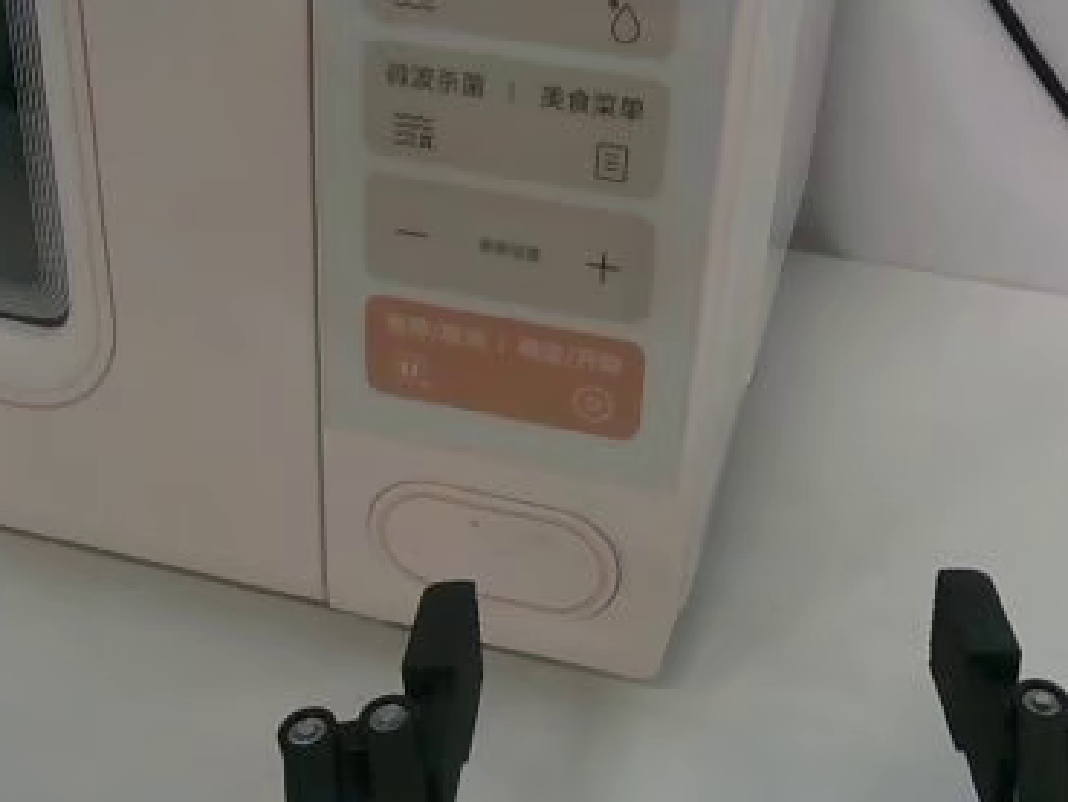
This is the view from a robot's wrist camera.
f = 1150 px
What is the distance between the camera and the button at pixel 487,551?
Roughly 9.7 inches
